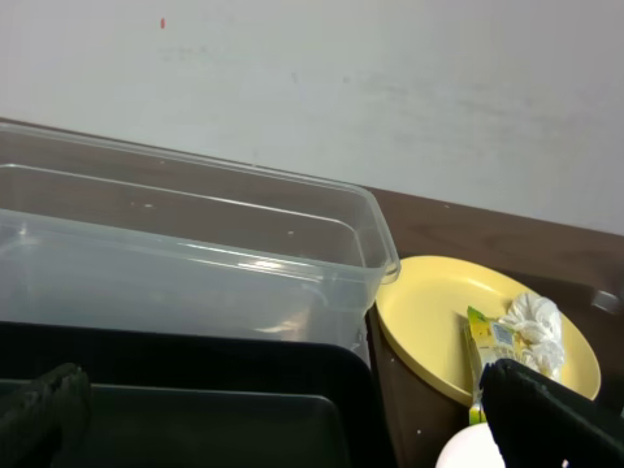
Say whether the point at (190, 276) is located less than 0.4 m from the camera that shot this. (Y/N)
Y
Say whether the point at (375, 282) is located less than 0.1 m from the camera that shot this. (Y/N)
N
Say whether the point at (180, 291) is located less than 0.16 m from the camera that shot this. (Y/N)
N
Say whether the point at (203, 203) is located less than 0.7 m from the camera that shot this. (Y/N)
Y
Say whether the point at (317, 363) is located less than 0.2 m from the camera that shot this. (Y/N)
N
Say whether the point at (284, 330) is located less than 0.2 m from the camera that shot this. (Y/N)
N
